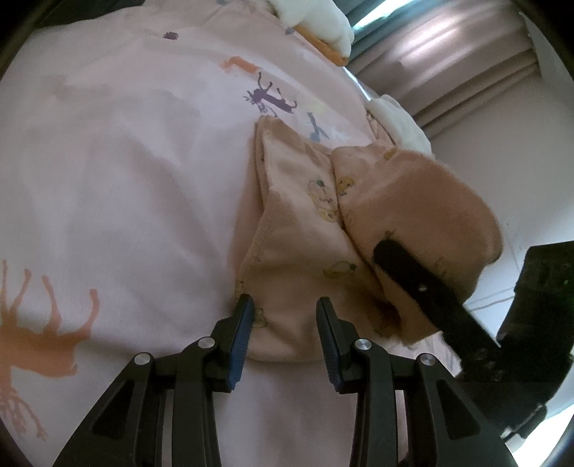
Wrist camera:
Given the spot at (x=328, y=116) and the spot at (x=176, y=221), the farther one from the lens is the spot at (x=328, y=116).
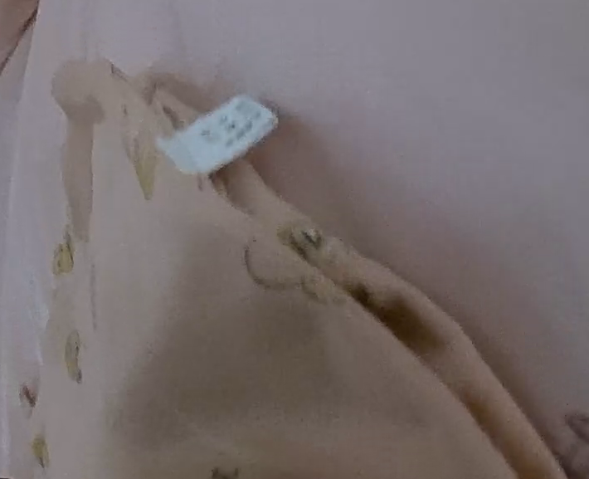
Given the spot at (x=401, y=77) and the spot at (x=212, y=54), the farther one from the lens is the spot at (x=212, y=54).
